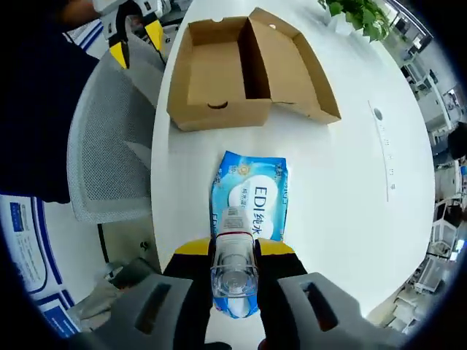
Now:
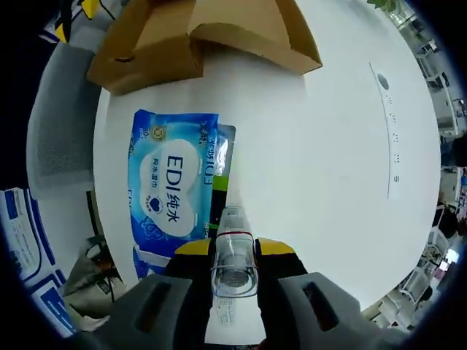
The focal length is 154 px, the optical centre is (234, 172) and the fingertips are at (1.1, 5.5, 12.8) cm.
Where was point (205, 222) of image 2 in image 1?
[281, 233]
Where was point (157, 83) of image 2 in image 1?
[225, 127]
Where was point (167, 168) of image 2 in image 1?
[255, 195]
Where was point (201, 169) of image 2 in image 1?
[278, 195]
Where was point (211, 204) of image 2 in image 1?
[284, 218]
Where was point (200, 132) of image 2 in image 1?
[275, 170]
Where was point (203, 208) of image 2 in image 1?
[280, 222]
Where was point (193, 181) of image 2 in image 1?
[273, 204]
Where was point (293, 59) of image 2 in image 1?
[327, 119]
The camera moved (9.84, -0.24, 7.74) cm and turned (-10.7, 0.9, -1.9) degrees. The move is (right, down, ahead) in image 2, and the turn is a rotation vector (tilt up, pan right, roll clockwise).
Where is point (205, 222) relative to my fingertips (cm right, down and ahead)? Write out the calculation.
Same point in image 1: (281, 233)
Lens distortion: too large to triangulate
Estimated depth ≈ 15.8 cm
Right of the camera ≈ -3.1 cm
Down from the camera ≈ 5.4 cm
Offset = (right, down, depth) - fingertips = (-3.1, 5.4, 15.8) - (1.1, 5.5, 12.8) = (-4.2, -0.1, 3.0) cm
Would the fingertips close on that exact spot? no
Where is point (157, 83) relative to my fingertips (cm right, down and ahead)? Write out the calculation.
Same point in image 1: (225, 127)
Lens distortion: too large to triangulate
Estimated depth ≈ 18.1 cm
Right of the camera ≈ -11.5 cm
Down from the camera ≈ -13.3 cm
Offset = (right, down, depth) - fingertips = (-11.5, -13.3, 18.1) - (1.1, 5.5, 12.8) = (-12.6, -18.8, 5.3) cm
Would the fingertips close on that exact spot? no
